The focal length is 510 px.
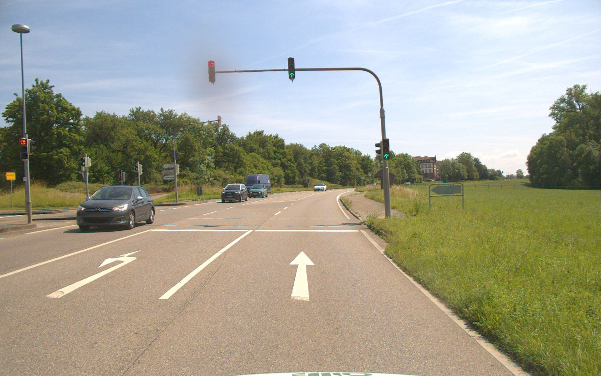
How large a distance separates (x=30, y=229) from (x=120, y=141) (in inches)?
1931

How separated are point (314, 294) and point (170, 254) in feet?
16.4

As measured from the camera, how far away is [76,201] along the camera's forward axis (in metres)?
49.5

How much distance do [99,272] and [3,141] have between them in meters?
64.0

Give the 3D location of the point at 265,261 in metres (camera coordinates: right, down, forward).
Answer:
(-0.81, 1.47, 10.20)

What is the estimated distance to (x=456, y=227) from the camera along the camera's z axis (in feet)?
42.8

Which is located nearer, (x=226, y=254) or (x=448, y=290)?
(x=448, y=290)

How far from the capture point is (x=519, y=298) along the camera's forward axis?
543cm

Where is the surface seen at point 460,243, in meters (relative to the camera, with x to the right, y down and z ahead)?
(3.09, 1.11, 10.07)

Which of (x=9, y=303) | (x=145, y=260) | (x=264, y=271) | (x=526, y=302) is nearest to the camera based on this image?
(x=526, y=302)

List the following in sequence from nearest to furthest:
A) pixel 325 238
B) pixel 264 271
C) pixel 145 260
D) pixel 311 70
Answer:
1. pixel 264 271
2. pixel 145 260
3. pixel 325 238
4. pixel 311 70

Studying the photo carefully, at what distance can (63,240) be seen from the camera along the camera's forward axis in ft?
45.8

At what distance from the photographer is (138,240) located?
14070mm

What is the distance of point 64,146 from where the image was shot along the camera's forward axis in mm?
60655

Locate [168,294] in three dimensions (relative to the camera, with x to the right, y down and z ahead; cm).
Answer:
(-192, 146, 708)

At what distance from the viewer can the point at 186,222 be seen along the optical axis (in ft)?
68.0

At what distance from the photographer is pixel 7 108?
197 feet

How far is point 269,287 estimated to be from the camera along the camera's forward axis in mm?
7607

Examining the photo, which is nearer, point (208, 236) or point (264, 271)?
point (264, 271)

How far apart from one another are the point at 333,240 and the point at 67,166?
53857mm

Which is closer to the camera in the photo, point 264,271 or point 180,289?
point 180,289

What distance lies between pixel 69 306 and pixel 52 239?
905 cm

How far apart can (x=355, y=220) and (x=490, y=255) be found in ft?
41.5
